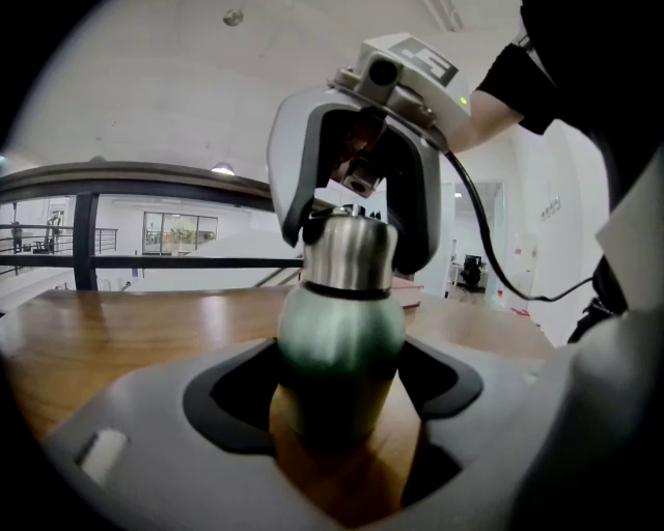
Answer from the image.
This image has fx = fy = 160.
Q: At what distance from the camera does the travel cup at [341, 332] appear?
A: Approximately 2.9in
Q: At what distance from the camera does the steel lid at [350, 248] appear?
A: Approximately 3.0in
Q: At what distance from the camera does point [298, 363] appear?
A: Approximately 3.1in
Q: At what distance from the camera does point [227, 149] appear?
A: Approximately 108.8in
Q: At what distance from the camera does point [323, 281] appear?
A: Approximately 3.2in
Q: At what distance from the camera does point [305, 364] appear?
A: Approximately 3.0in
